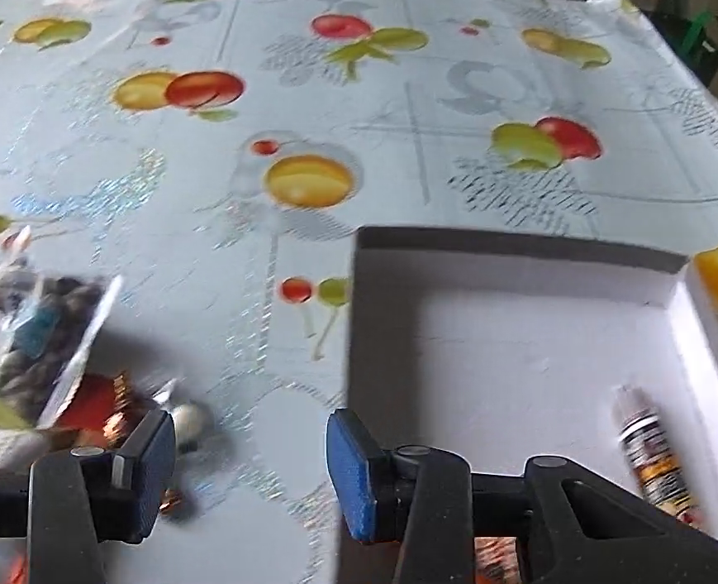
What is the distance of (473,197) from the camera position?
38.5 cm

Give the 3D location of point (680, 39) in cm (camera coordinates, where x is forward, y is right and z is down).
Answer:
(131.6, 84.3, -61.7)

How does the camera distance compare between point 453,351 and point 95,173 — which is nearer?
point 453,351

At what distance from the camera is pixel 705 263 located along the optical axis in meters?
0.36

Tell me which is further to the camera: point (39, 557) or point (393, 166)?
point (393, 166)

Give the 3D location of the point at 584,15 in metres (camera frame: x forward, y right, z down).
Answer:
(0.603, 0.261, -0.298)

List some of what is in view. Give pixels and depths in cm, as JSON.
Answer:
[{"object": "stick packet", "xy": [653, 462], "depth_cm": 24.7}]

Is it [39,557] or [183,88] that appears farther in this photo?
[183,88]

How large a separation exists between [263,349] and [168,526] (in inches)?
3.90

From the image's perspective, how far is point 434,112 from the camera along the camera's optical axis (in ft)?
1.47

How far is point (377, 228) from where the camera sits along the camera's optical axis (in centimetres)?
29.7

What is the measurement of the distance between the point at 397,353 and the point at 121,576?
0.527 feet

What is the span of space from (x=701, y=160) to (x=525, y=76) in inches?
6.59

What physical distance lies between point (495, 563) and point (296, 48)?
436mm

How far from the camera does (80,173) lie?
37.4cm

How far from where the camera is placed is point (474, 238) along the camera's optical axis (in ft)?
1.00

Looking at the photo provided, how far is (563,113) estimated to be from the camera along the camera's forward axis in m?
0.46

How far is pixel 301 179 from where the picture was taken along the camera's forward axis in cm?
38.2
